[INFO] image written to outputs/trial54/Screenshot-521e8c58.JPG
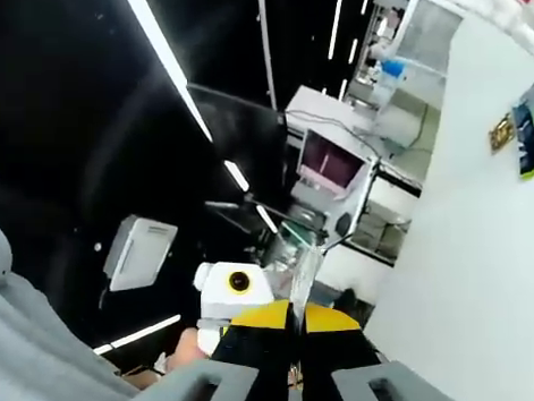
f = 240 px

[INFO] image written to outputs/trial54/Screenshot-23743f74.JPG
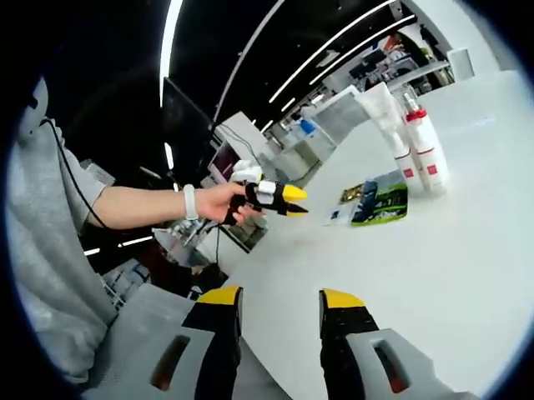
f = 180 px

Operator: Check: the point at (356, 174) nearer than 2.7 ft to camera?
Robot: yes
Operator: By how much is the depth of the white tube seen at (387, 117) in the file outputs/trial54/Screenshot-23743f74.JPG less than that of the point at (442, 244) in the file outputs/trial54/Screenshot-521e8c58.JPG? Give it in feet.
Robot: 0.4
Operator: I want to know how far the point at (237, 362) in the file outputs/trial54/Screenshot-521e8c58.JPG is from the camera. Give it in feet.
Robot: 0.2
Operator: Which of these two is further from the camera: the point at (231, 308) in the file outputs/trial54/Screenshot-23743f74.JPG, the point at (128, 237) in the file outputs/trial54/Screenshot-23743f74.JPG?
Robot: point at (128, 237) in the file outputs/trial54/Screenshot-23743f74.JPG
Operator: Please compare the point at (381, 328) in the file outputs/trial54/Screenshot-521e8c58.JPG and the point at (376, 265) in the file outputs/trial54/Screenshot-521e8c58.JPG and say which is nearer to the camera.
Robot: point at (381, 328) in the file outputs/trial54/Screenshot-521e8c58.JPG
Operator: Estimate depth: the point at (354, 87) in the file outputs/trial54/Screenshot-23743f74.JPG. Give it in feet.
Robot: 2.7
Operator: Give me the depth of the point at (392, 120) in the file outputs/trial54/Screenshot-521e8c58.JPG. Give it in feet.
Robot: 9.9
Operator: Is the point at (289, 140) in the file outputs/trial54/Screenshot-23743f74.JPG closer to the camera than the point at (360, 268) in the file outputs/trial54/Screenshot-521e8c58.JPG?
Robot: no
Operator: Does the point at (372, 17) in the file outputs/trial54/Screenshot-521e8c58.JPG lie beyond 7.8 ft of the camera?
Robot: yes
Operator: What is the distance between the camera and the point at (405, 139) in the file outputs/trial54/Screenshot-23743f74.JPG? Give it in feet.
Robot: 0.6
